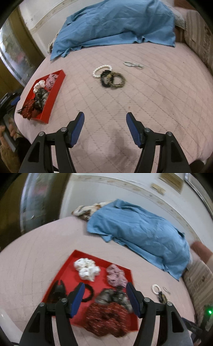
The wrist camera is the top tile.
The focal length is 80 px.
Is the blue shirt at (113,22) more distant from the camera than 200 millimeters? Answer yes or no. yes
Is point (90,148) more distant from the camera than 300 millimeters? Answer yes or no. no
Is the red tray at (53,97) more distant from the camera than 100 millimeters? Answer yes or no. yes
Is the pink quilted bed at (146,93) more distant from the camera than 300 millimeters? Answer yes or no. no
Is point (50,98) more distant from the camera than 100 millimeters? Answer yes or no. yes
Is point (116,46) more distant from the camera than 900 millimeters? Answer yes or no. no
